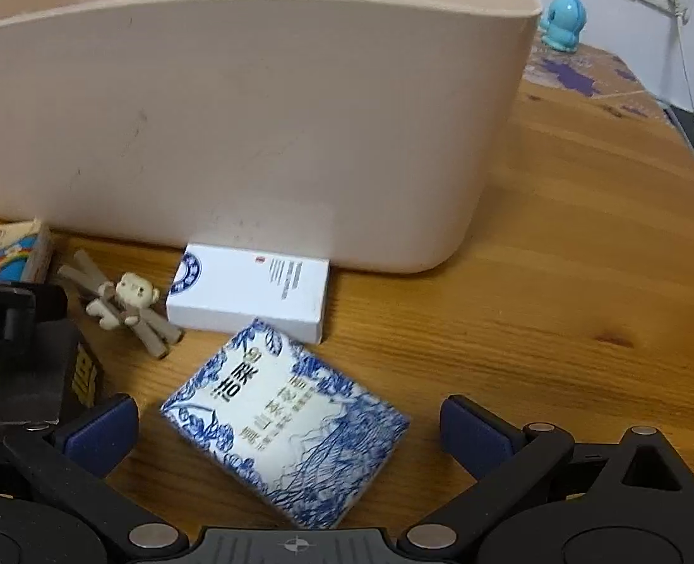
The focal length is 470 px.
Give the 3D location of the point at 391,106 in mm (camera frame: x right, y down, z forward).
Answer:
(13, -51, 130)

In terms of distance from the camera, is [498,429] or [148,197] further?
[148,197]

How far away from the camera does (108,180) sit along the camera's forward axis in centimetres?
16.5

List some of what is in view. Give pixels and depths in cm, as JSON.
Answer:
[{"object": "blue figurine", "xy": [560, 21], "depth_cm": 43.3}, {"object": "beige plastic bin", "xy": [228, 118], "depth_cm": 13.7}, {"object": "blue-and-white tissue pack", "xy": [285, 421], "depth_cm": 13.3}, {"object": "cartoon-bear tissue pack", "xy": [2, 251], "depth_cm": 17.1}, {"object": "white box", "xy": [249, 288], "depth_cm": 17.6}, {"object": "dark box", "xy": [47, 377], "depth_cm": 12.4}]

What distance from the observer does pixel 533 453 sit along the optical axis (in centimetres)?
8.2

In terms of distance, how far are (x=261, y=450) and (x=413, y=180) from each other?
0.319 feet

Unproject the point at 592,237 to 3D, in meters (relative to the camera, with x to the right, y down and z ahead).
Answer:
(0.137, -0.025, 0.237)

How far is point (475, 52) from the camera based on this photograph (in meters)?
0.117

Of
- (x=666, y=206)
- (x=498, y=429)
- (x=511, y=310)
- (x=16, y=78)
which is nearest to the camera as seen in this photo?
(x=498, y=429)

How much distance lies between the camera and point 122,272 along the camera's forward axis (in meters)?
0.194

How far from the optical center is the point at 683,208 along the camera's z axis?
0.273 m

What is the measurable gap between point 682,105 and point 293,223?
0.666m

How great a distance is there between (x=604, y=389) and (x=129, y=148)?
0.209 metres

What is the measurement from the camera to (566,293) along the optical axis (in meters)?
0.207

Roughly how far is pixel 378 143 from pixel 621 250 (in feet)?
0.571

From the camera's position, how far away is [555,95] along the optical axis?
1.187ft

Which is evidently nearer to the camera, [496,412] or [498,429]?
[498,429]

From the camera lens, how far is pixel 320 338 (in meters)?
0.178
